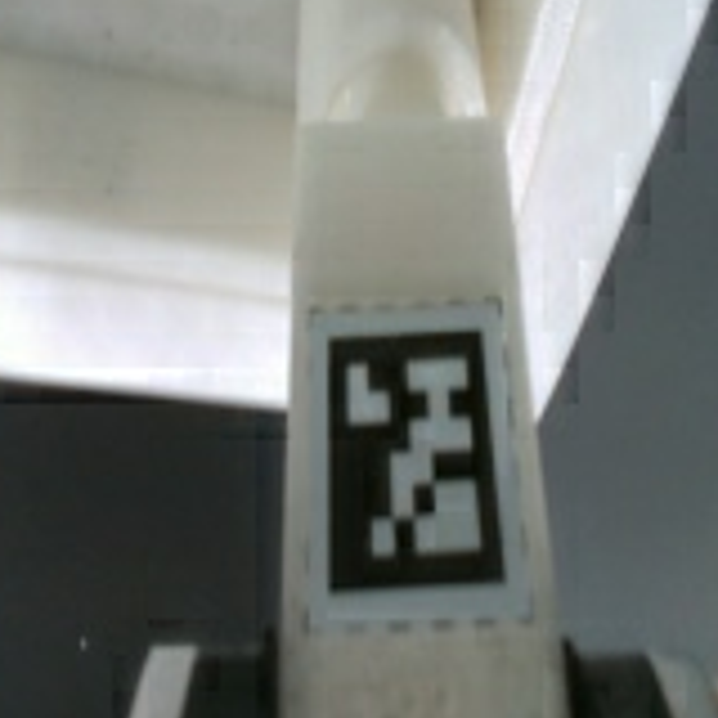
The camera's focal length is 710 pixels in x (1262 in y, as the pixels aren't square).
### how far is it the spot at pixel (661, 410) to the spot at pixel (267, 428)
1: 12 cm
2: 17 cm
1

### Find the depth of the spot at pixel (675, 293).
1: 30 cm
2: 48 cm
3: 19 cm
3

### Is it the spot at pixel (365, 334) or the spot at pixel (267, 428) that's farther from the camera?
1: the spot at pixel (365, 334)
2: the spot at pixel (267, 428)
2

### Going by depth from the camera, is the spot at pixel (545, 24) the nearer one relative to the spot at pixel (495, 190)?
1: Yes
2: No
2

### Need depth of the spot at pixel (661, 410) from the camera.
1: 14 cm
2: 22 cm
2

